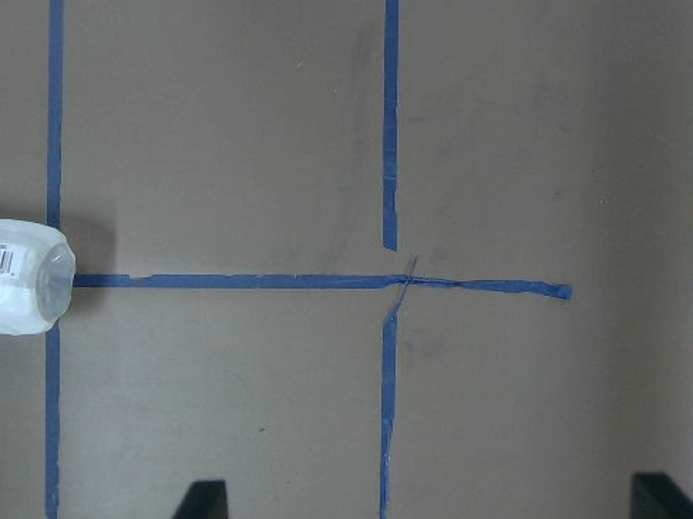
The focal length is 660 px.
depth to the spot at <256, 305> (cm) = 48.6
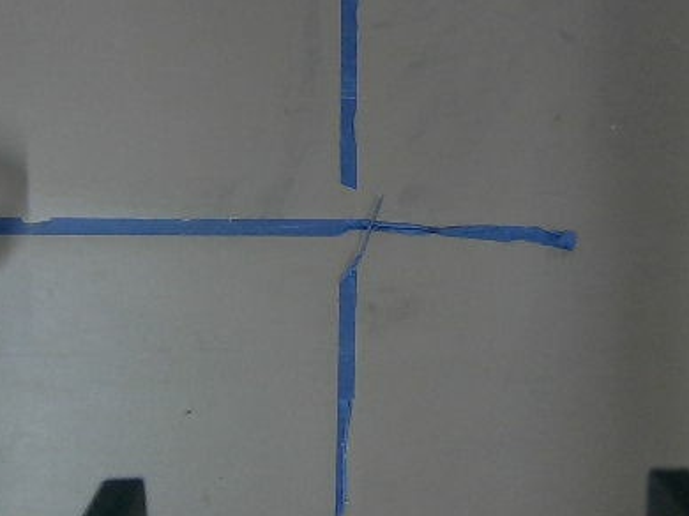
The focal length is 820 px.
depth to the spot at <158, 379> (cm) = 48.4
